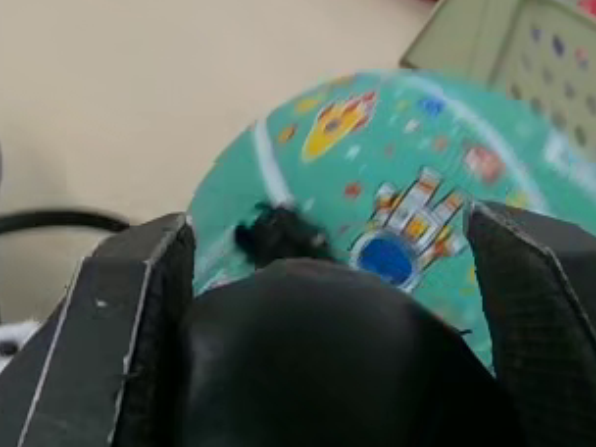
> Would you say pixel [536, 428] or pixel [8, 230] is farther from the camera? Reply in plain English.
Farther: pixel [8, 230]
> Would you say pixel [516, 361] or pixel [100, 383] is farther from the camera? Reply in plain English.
Farther: pixel [516, 361]
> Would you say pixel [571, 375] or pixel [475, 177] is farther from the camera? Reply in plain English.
Farther: pixel [475, 177]
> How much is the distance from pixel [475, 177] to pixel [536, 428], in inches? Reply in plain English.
Best guess: 6.2 inches.
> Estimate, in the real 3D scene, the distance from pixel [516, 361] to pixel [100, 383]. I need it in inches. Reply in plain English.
Somewhere around 1.8 inches.
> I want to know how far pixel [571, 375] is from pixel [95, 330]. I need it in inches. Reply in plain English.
About 1.7 inches, straight-line.
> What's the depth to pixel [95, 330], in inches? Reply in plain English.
About 2.7 inches.
